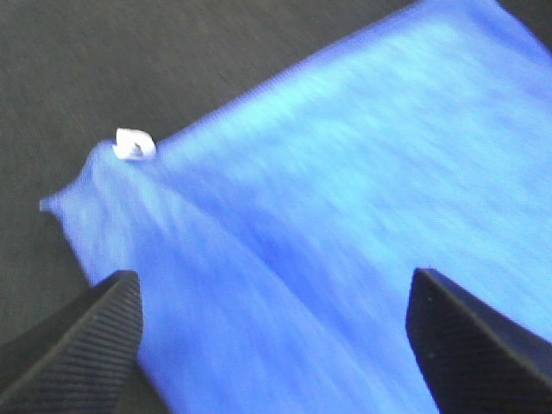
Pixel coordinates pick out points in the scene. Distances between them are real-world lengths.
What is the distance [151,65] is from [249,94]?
6.9 centimetres

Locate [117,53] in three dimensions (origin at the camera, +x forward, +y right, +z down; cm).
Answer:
(28.6, -10.4, -9.0)

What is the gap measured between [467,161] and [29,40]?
295 mm

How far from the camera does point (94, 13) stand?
0.973 ft

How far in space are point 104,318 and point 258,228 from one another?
15.1 centimetres

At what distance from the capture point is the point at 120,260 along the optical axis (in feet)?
0.77

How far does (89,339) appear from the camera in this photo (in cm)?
8.9

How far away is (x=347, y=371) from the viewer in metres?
0.22

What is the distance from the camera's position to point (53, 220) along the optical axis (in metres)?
0.24

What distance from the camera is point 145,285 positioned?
9.08 inches

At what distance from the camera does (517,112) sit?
0.901 ft

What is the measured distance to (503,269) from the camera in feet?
0.79

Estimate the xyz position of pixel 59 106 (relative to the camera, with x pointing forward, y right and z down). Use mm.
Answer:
(270, -135, -51)

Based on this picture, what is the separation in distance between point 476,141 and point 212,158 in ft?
0.54

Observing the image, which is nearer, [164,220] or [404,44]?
[164,220]

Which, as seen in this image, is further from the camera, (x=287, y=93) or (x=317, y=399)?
(x=287, y=93)

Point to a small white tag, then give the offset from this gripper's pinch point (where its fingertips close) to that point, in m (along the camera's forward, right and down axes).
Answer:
(134, 143), offset (0.122, -0.080, -0.057)
